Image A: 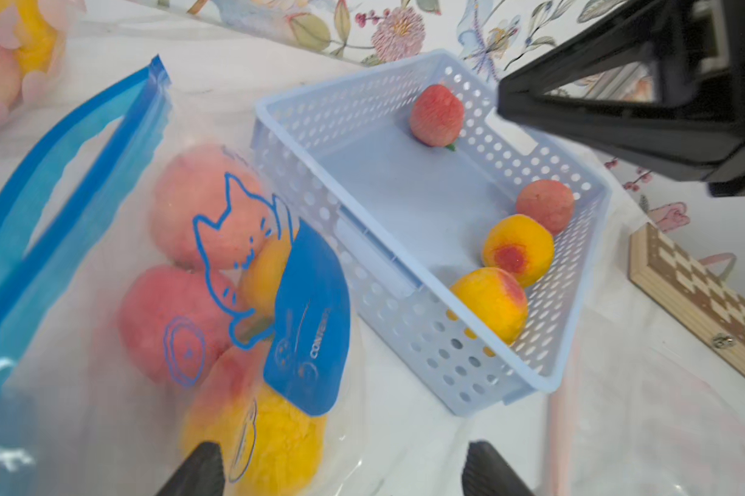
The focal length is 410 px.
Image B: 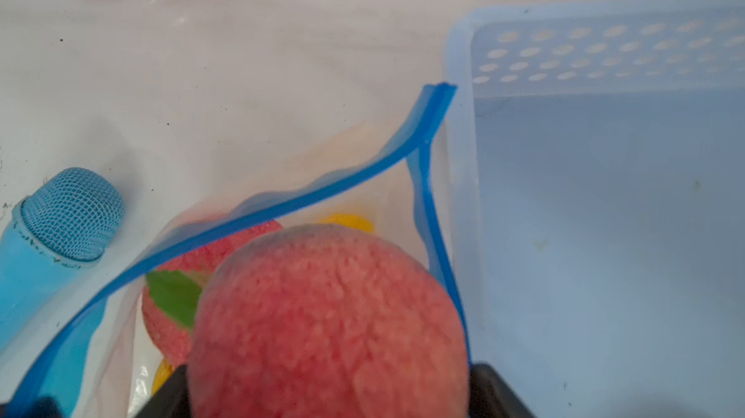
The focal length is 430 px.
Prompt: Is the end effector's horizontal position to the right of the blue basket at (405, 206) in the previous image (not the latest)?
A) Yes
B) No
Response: B

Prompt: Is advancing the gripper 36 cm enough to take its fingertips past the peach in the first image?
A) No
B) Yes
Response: B

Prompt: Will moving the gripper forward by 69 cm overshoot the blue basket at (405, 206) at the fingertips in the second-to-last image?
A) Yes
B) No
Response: A

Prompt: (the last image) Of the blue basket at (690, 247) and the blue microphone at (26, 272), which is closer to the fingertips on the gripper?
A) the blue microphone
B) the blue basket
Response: A

